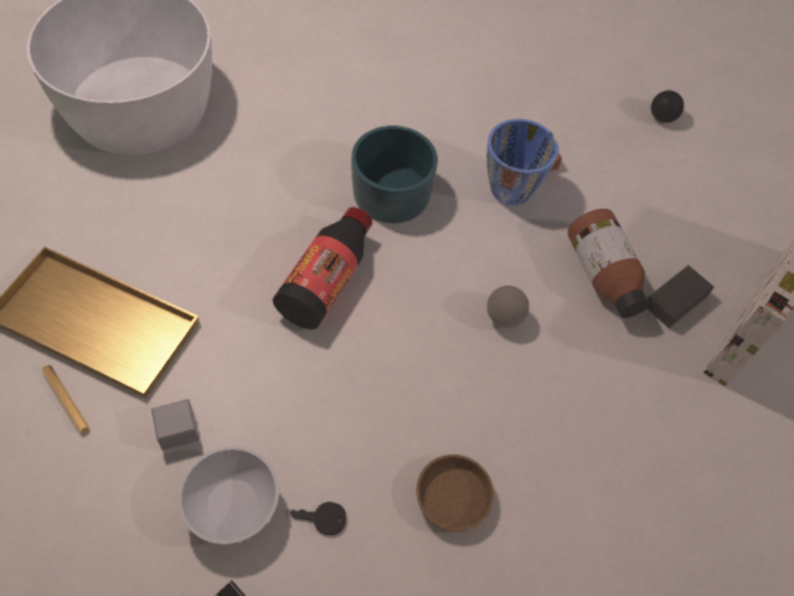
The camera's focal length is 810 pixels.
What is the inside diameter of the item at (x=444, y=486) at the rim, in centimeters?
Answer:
6.2 centimetres
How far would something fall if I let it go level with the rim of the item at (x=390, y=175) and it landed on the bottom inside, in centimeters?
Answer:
5.3 centimetres
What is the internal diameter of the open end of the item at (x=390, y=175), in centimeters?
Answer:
8.0 centimetres
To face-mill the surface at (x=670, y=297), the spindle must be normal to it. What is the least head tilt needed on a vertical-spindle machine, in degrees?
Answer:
0 degrees
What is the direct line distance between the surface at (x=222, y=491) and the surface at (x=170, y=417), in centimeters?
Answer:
7.7 centimetres
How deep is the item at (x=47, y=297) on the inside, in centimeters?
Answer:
1.0 centimetres
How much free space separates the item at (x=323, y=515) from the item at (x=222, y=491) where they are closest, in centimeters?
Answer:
1.8 centimetres
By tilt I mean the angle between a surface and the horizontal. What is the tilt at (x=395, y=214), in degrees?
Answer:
86 degrees
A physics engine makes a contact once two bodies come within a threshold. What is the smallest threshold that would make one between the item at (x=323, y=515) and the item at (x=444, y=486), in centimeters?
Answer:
6.1 centimetres
